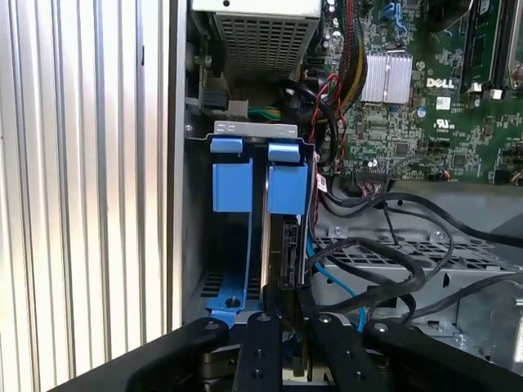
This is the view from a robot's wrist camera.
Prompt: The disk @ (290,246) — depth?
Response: The disk @ (290,246) sits about 7.3 in away.

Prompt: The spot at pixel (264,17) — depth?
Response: The spot at pixel (264,17) sits about 6.1 in away.

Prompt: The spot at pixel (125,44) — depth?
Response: The spot at pixel (125,44) sits about 12.4 in away.

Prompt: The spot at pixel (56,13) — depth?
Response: The spot at pixel (56,13) sits about 12.0 in away.

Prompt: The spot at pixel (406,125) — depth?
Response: The spot at pixel (406,125) sits about 12.0 in away.

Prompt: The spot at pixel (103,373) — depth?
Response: The spot at pixel (103,373) sits about 3.2 in away.

